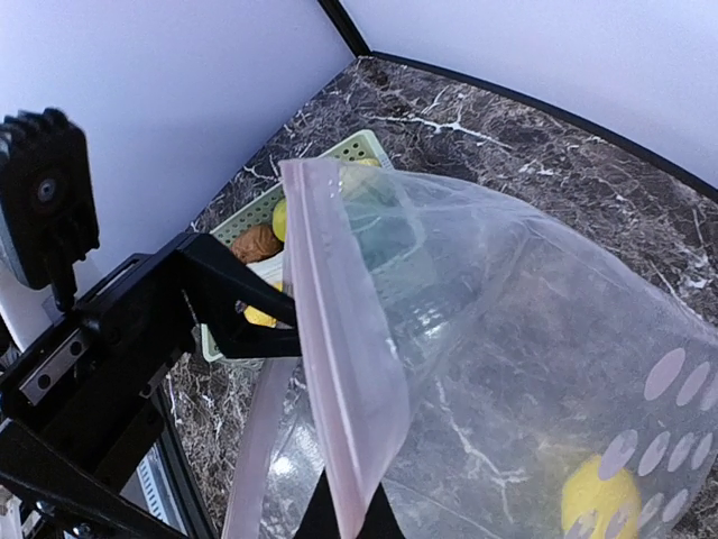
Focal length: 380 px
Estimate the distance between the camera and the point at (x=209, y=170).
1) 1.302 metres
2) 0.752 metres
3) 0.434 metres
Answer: 2
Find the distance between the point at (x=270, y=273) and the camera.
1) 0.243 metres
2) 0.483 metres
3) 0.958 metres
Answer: 2
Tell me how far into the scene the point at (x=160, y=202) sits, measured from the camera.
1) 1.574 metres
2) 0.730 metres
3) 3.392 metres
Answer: 2
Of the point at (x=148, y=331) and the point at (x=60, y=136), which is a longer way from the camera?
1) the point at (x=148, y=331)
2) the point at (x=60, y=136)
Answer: 1
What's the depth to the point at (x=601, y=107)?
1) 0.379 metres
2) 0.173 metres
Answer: 1
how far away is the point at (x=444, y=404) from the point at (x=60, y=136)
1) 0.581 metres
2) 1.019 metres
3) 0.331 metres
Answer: 3
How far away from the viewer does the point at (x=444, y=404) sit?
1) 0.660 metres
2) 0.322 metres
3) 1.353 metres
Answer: 2
